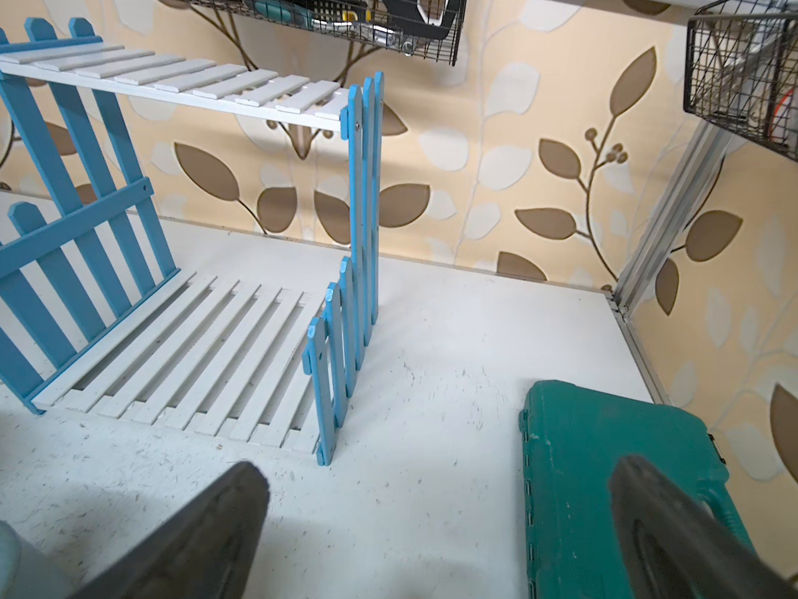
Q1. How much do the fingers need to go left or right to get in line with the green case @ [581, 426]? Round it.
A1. Compared with the fingertips, the green case sits off to the side by 6 inches to the right.

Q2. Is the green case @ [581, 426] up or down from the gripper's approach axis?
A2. To aim directly at the green case @ [581, 426], the end effector must shift, in its own frame, down.

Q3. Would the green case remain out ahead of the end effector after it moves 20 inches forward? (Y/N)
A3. N.

